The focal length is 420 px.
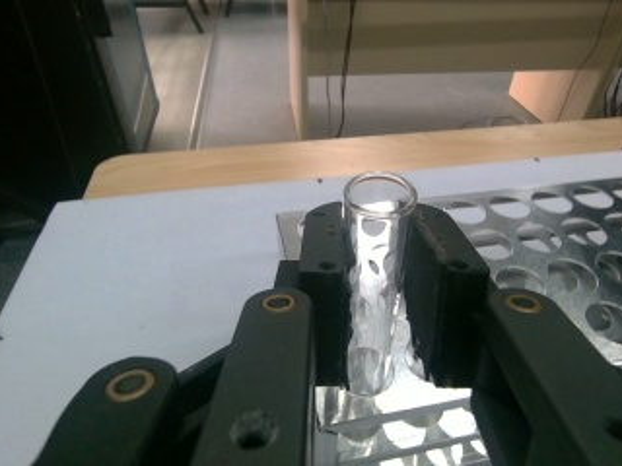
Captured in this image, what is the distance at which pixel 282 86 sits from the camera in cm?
230.1

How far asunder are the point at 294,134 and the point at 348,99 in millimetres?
438

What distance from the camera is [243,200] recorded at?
0.328m

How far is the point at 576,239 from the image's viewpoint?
179mm

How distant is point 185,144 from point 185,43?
1501mm

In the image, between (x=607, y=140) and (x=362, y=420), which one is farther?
(x=607, y=140)

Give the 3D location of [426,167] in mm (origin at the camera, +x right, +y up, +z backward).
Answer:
(110, 62, -397)

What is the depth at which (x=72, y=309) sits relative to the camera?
0.249 m

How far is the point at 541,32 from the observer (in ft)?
4.581

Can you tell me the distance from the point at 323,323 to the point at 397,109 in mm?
2072

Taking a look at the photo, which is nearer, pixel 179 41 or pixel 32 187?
pixel 32 187

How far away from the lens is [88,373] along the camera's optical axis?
8.57 inches

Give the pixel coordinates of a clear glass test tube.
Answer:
(376, 282)

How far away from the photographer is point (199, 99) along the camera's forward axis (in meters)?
2.165

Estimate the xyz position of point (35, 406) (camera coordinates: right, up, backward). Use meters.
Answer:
(-0.130, -0.083, -0.205)

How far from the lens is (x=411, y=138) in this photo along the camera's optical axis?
0.441m

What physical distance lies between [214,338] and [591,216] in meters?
0.200

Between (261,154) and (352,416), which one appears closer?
(352,416)

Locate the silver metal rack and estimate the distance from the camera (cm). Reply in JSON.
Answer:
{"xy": [619, 263], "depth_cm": 16.8}
